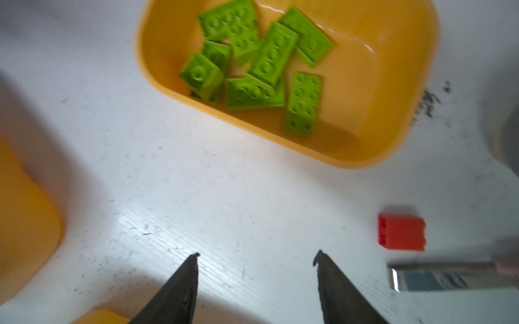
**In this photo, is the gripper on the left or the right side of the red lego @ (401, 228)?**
left

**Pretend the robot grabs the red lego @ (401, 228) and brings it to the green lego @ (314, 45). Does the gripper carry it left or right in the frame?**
left

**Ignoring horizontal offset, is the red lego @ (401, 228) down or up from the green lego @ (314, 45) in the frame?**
down

